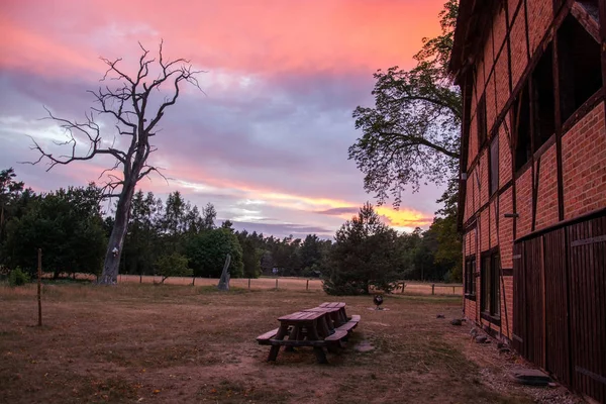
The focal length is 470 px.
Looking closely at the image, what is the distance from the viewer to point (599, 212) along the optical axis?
422cm

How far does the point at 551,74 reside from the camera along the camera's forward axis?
22.5ft

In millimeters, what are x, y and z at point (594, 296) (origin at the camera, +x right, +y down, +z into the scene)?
(2734, 886, 4371)

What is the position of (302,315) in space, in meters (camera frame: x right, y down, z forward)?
(-0.01, 1.92, 7.89)

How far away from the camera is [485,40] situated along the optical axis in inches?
444

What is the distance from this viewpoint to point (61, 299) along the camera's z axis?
18062mm

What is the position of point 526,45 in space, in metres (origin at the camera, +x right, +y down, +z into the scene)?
(3.51, -2.45, 7.32)

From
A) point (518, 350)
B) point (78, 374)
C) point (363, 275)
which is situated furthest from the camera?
point (363, 275)

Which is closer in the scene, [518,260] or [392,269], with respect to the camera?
[518,260]

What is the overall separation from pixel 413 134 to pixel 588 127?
63.1ft

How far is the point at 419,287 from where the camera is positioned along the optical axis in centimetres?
4497

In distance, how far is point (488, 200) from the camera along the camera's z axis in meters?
10.9

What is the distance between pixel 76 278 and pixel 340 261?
70.0 feet

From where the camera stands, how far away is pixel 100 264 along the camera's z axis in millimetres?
36500

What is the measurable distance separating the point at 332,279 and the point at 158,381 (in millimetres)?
23382

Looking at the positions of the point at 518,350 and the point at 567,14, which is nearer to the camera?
the point at 567,14

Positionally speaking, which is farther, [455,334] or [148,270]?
[148,270]

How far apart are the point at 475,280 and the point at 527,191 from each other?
611 cm

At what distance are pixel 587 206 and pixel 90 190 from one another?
1934 inches

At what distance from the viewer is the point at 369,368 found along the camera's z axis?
6996mm

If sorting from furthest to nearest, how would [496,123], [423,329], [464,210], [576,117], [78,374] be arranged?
[464,210] → [423,329] → [496,123] → [78,374] → [576,117]

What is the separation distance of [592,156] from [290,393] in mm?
4148

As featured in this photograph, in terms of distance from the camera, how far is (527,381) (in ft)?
19.2
